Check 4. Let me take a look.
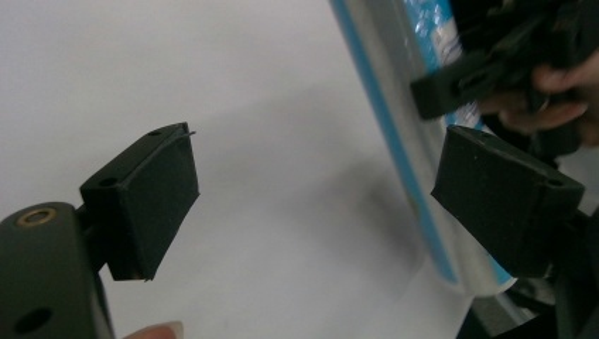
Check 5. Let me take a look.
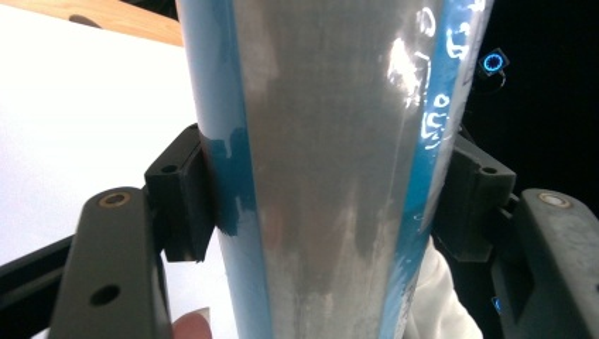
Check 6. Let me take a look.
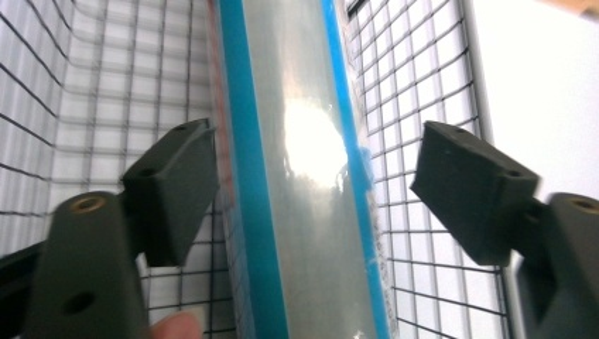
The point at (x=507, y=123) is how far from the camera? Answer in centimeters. 24.0
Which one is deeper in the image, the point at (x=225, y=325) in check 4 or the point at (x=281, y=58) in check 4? point at (x=281, y=58) in check 4
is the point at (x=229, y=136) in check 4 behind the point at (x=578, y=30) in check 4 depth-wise yep
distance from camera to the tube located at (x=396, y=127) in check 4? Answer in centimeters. 18.7
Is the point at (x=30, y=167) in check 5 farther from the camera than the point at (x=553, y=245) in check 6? yep
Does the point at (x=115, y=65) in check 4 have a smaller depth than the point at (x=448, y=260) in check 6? nope
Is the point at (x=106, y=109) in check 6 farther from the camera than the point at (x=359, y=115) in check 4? nope
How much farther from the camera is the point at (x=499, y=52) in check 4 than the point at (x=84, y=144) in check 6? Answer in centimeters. 2.4
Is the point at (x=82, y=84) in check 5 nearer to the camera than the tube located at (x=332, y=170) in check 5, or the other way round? tube located at (x=332, y=170) in check 5
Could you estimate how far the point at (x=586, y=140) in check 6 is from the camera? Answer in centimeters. 27.9
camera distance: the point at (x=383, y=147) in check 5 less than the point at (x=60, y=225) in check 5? yep
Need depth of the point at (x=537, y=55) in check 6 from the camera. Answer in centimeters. 27.6
